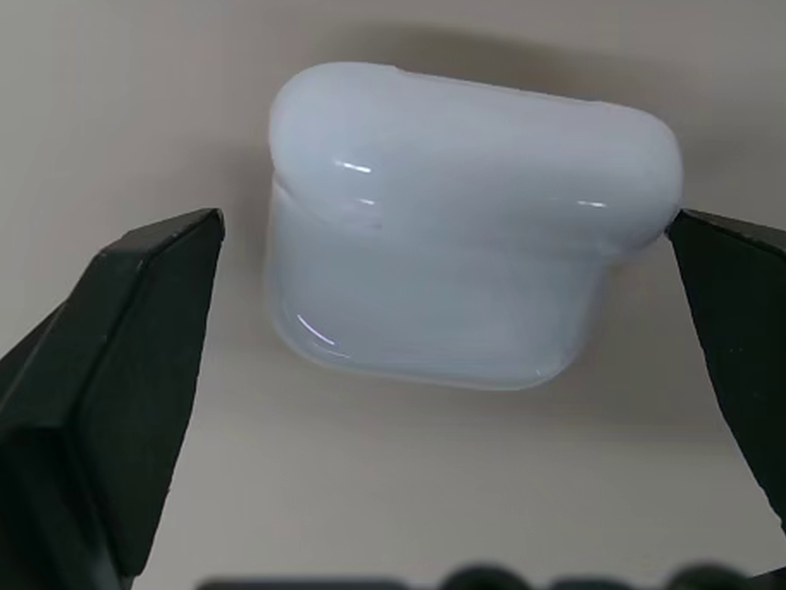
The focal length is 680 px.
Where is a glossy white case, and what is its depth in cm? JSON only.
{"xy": [466, 236], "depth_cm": 8.8}
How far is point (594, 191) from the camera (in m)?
0.081
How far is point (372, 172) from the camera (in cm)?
8.1
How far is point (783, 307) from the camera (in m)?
0.074
